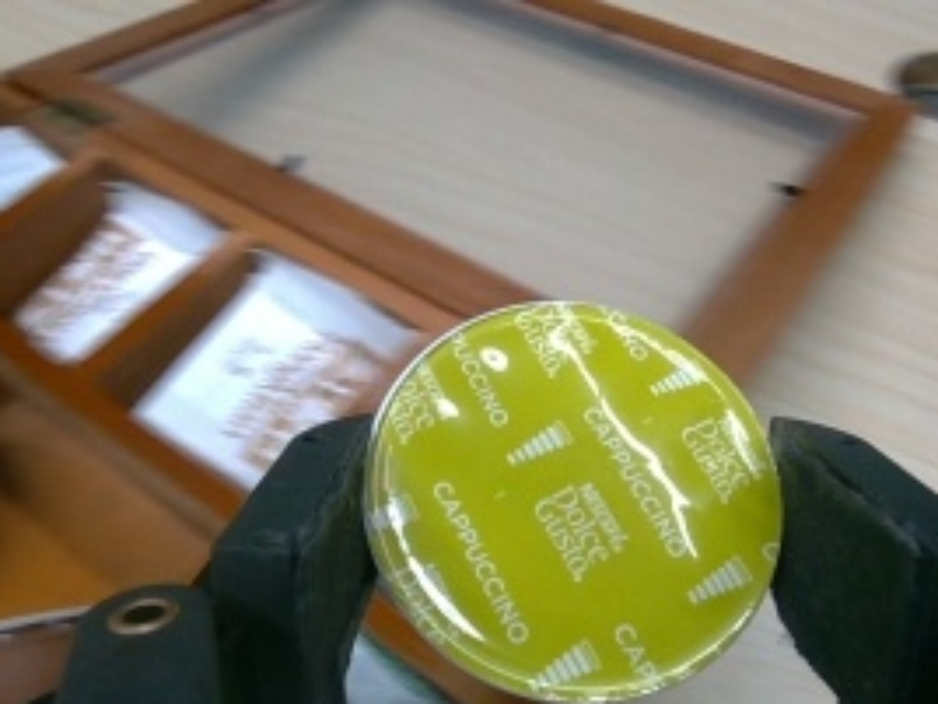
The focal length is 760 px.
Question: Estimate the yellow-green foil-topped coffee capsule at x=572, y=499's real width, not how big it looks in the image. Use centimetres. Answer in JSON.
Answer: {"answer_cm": 4.8}

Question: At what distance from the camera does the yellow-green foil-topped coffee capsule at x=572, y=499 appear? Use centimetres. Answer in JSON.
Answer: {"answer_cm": 8.8}

